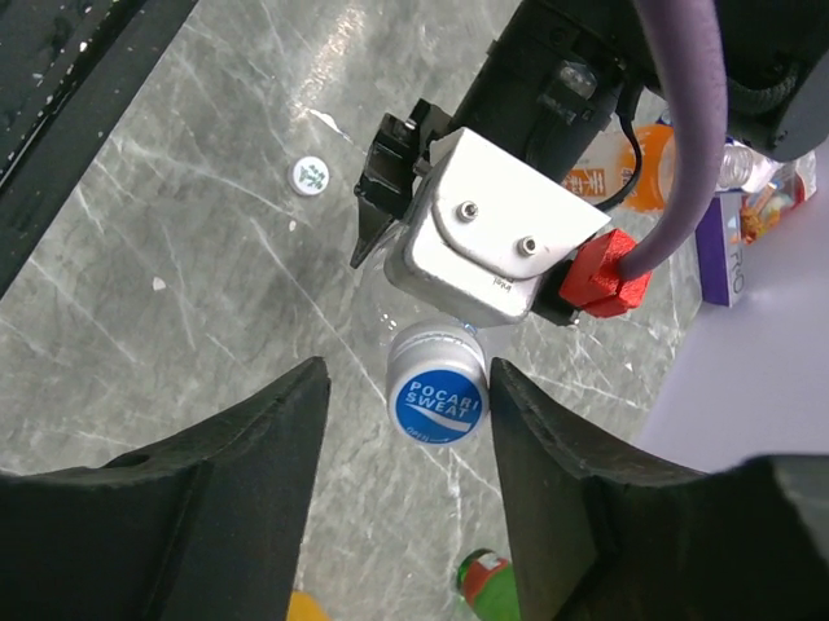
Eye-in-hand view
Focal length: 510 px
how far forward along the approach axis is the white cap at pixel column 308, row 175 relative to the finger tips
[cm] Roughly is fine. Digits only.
25

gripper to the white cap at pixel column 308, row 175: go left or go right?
left

